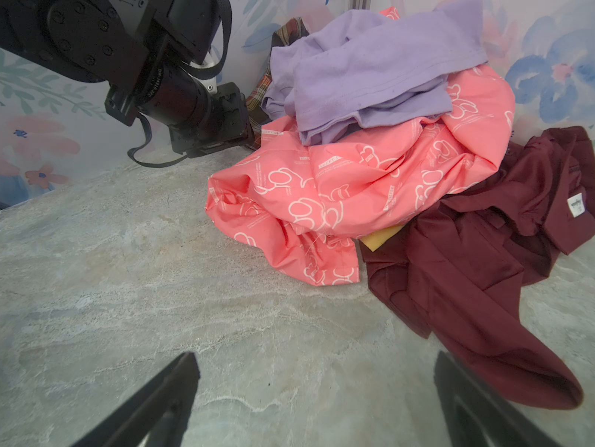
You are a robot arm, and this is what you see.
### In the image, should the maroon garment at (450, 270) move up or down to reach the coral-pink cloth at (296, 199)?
up

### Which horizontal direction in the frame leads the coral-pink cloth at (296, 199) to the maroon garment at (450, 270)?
right

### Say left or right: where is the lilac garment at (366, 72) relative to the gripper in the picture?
right

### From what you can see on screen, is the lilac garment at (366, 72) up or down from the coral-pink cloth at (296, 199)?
up

